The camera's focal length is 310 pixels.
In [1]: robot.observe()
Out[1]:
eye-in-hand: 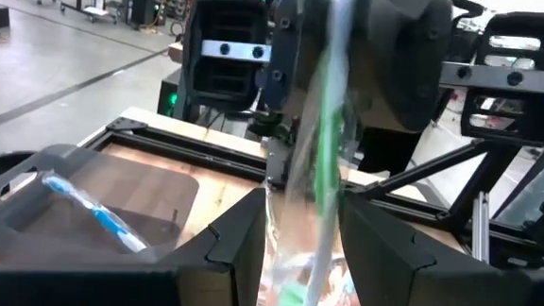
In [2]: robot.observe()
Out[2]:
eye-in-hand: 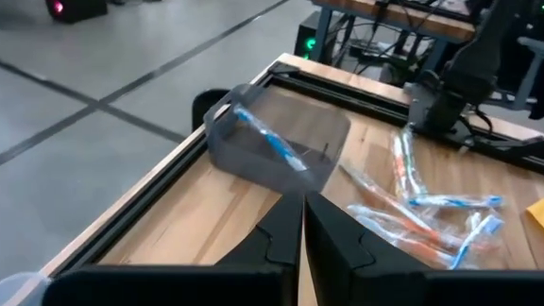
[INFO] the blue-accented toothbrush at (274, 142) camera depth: 0.49 m.
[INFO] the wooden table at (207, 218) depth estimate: 0.40 m.
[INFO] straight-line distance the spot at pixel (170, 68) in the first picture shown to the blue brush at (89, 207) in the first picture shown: 4.30 m.
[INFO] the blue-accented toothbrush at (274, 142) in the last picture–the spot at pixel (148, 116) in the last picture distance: 1.72 m.
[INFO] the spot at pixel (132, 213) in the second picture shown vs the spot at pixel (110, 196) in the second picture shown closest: The spot at pixel (132, 213) in the second picture shown.
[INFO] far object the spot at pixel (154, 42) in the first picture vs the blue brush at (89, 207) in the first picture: The spot at pixel (154, 42) in the first picture.
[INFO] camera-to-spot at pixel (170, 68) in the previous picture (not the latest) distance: 4.31 m.
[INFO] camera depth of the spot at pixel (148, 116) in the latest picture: 2.00 m.
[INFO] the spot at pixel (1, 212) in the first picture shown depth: 0.31 m.
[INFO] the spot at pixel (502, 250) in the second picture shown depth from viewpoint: 0.42 m.
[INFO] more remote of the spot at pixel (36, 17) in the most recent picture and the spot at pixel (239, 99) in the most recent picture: The spot at pixel (36, 17) in the most recent picture.
